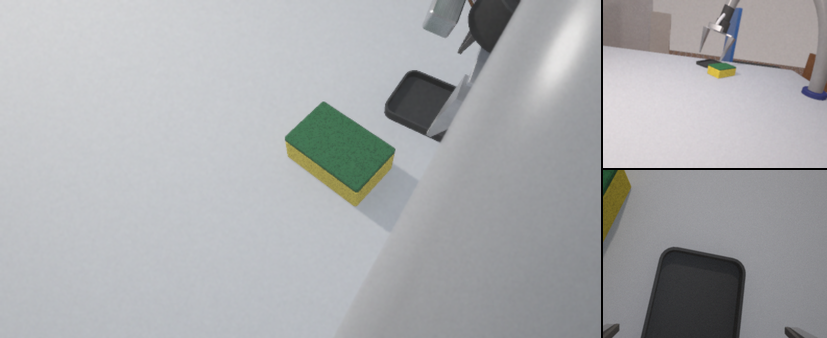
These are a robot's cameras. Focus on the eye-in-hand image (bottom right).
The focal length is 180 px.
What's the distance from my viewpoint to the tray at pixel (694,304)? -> 15.1 centimetres or so.
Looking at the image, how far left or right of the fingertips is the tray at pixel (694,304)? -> About 0.6 centimetres left, I think.
